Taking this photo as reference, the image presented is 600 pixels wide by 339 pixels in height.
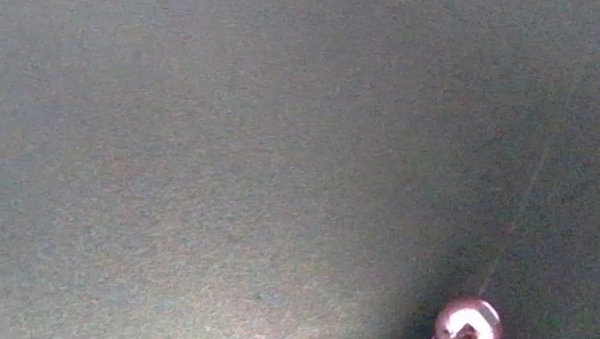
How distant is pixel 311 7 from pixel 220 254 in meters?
0.06

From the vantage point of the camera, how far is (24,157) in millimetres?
154

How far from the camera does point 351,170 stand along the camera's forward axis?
0.13 metres

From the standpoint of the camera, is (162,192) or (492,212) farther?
(162,192)

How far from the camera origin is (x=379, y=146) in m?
0.12

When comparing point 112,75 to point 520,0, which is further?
point 112,75

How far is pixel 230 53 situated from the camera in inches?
5.37

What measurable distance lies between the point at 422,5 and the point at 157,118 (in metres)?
0.07

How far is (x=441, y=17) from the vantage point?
0.12 meters

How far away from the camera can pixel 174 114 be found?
14.1 cm

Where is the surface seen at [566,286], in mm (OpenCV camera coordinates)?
(54, 24, 113)

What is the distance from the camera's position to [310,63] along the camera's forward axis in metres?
0.13

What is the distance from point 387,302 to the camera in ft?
0.41

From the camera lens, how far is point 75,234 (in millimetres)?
149

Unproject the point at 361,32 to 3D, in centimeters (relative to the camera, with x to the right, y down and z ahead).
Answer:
(1.4, -3.0, 12.6)

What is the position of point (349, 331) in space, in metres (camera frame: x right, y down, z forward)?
(0.011, 0.036, 0.127)

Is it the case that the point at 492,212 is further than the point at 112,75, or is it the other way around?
the point at 112,75

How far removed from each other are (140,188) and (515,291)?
3.55 inches

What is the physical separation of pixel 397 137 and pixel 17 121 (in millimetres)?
99

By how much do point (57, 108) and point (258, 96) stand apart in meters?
0.06
